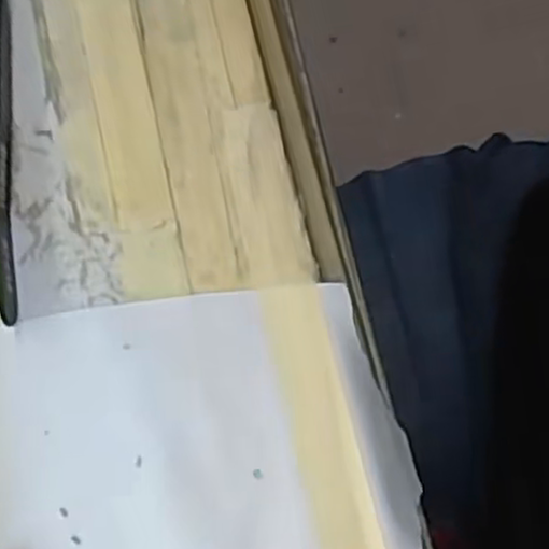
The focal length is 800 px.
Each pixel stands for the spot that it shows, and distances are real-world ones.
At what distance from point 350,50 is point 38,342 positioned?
3.130ft

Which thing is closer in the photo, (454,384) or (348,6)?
(454,384)

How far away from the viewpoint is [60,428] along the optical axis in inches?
7.66

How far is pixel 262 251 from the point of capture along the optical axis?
20.5 centimetres

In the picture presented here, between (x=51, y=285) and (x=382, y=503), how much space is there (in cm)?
9.7

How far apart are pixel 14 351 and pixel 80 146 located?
0.183 feet

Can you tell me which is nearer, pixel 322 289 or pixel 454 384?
pixel 322 289

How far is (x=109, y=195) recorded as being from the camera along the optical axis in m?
0.211

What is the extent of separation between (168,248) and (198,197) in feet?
0.052

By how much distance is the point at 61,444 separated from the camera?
194 millimetres

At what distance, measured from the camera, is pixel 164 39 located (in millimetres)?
221

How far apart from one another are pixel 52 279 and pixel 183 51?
0.071 m

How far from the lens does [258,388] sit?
0.194 meters

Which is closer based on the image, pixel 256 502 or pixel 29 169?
pixel 256 502

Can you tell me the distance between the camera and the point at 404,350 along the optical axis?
0.371m

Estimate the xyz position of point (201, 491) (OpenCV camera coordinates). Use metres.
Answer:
(-0.017, 0.050, 0.189)

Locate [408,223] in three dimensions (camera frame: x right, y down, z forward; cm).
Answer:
(6.8, -2.6, 40.4)

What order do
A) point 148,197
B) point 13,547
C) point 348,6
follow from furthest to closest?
point 348,6
point 148,197
point 13,547

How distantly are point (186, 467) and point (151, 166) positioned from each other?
0.078 meters

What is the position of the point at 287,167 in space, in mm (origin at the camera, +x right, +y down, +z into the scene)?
(4, -28, 213)

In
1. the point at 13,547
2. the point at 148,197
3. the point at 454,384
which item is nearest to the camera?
the point at 13,547

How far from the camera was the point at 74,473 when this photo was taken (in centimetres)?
19.2

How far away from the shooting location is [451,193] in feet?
1.353
